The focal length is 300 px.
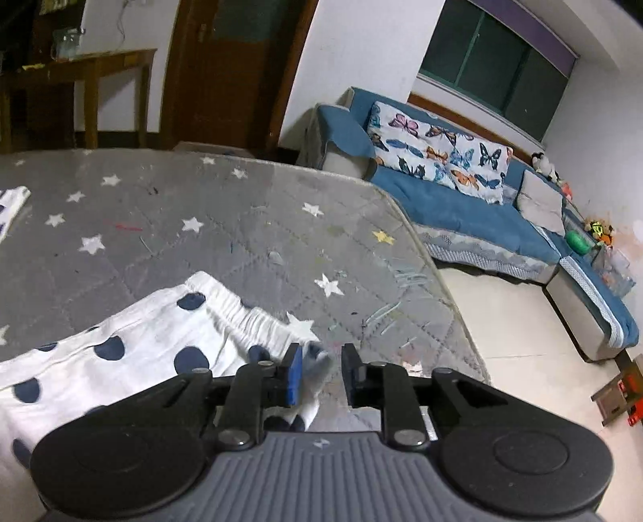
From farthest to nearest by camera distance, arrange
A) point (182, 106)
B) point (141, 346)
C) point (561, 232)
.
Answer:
point (561, 232), point (182, 106), point (141, 346)

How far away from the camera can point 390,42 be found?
1.45 meters

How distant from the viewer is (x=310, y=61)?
1.53m

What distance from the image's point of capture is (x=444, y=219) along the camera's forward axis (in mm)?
1389

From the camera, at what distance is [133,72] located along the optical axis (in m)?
1.36

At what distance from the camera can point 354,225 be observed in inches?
13.05

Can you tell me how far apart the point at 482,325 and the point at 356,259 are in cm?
136.2

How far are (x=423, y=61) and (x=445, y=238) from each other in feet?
6.25

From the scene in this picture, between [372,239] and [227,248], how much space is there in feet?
0.52

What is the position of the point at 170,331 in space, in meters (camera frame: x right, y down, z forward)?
(-0.092, 0.033, 0.164)

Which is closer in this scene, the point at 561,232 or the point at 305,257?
the point at 305,257

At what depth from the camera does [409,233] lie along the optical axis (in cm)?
35.9

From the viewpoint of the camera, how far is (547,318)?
1617 mm

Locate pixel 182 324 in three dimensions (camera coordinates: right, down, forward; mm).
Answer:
(-86, 29, 170)

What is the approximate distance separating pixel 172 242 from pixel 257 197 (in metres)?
0.12

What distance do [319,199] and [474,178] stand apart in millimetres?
1901

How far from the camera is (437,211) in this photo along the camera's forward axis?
138.0 cm

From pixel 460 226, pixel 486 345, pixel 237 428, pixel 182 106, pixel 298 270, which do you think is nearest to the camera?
pixel 237 428

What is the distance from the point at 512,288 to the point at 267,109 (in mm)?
2166

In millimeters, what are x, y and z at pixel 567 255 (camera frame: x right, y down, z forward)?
(1880, -170, 1696)

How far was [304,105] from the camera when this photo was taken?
1.75m

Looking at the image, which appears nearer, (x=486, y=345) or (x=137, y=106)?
(x=486, y=345)

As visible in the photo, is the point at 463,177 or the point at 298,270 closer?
the point at 298,270
